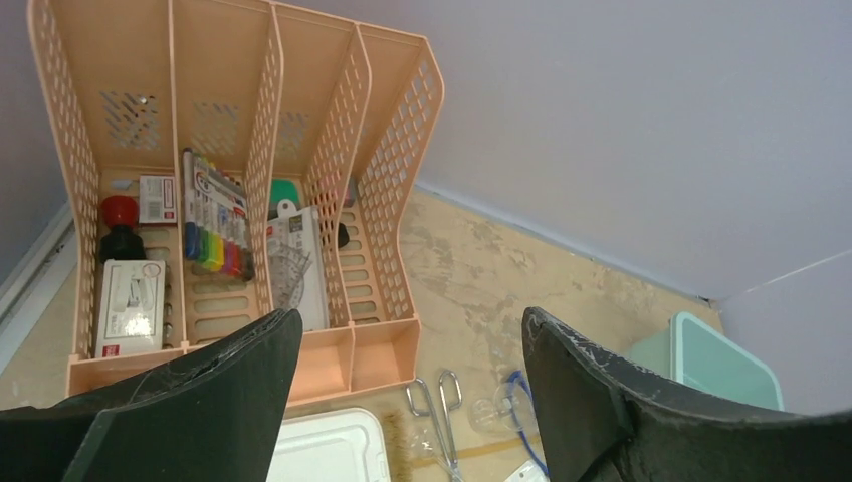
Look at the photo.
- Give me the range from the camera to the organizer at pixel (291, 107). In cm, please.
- 49.9 cm
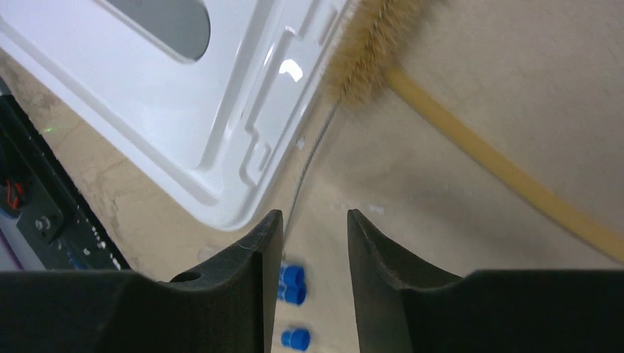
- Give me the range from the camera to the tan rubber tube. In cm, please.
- 12.7 cm
